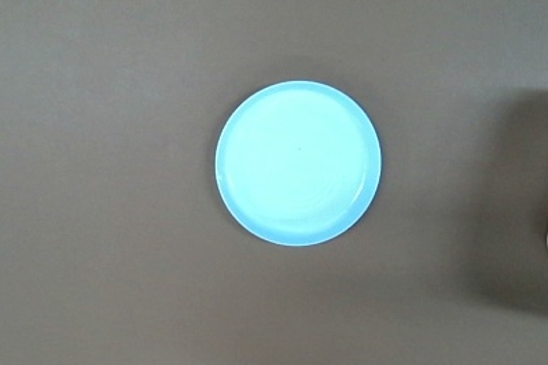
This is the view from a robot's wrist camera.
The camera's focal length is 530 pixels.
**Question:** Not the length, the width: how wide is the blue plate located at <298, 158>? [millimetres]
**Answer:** 186 mm

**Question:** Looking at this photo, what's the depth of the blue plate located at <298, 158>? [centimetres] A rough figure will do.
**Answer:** 61 cm

